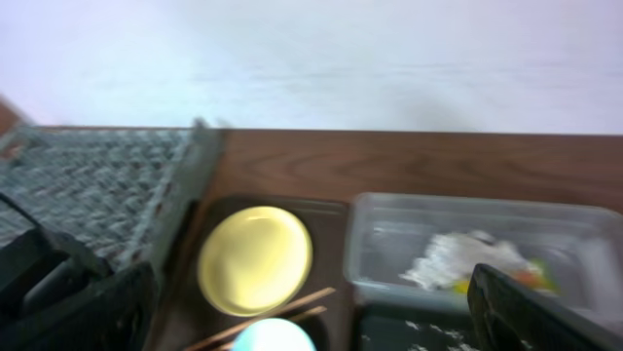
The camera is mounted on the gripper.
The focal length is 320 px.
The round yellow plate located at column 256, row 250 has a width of 19.1 cm.
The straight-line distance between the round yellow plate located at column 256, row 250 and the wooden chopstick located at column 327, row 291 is 14.2 cm.
